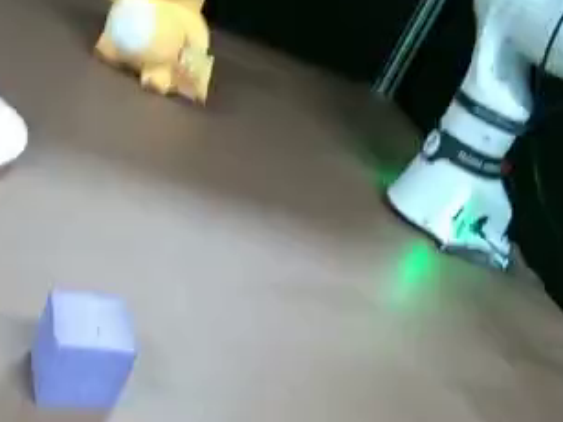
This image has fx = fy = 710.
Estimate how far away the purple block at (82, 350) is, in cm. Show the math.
True size ≈ 8.5 cm
Edge pixels: (80, 406), (86, 292)
Size in pixels = sqrt((86 - 80)^2 + (406 - 292)^2) = 114 px
Depth = focal length * true size / size in pixels = 710 * 8.5 / 114 = 52.9 cm
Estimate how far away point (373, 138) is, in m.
1.390
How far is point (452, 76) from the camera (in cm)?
152.0
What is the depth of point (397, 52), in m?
1.668
